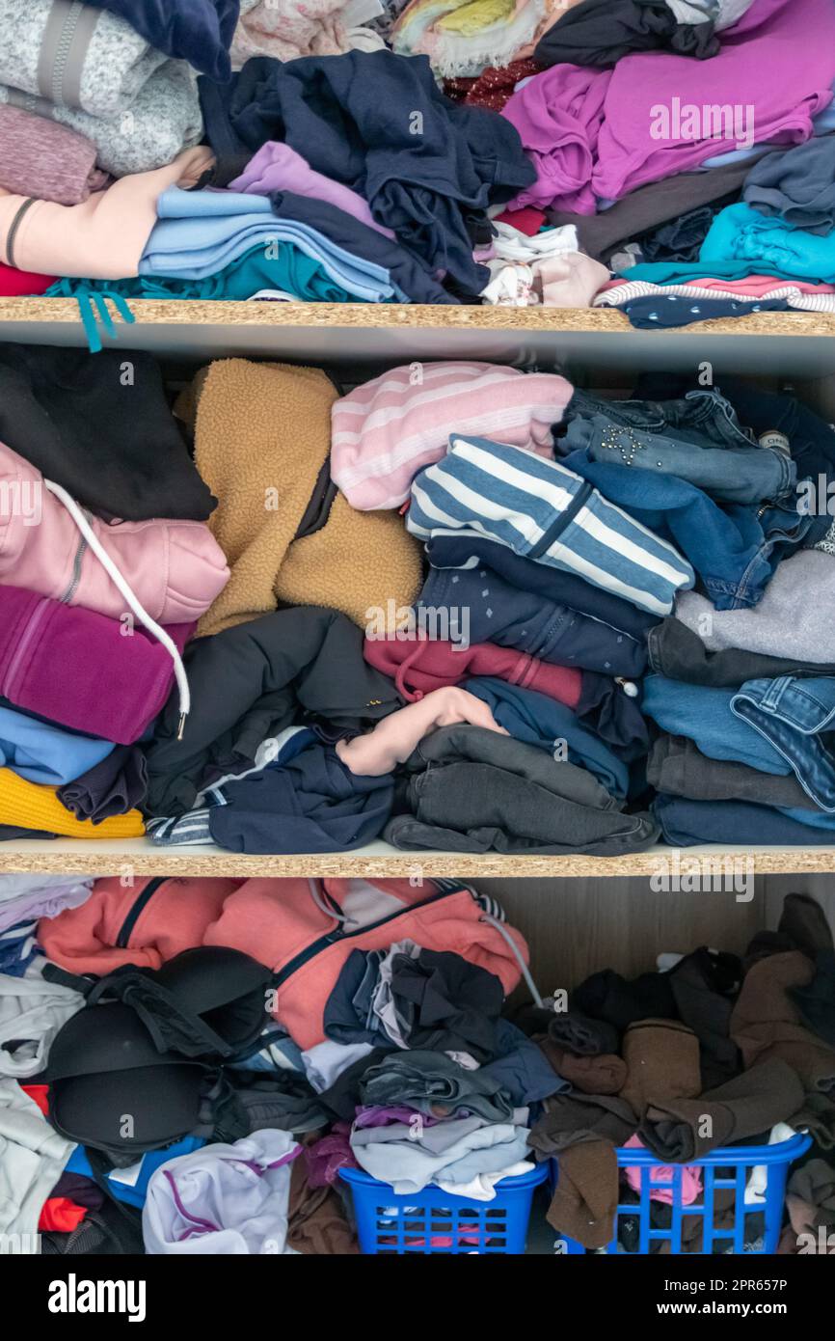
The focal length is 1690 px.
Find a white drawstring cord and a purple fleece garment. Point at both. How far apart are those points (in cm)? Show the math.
White drawstring cord: at (129, 600), depth ~ 127.9 cm
Purple fleece garment: at (301, 182), depth ~ 125.8 cm
Offset across the image ~ 33.7 cm
Depth offset = 127.9 - 125.8 = 2.1 cm
Distance = sqrt(offset across the image**2 + depth offset**2) = sqrt(33.7**2 + 2.1**2) = 33.8 cm
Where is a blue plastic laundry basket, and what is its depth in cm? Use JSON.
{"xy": [712, 1180], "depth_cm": 141.2}
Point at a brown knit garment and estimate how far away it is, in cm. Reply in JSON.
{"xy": [279, 492], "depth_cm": 135.1}
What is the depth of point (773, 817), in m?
1.356
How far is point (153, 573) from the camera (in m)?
1.298
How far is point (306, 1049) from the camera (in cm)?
147.2
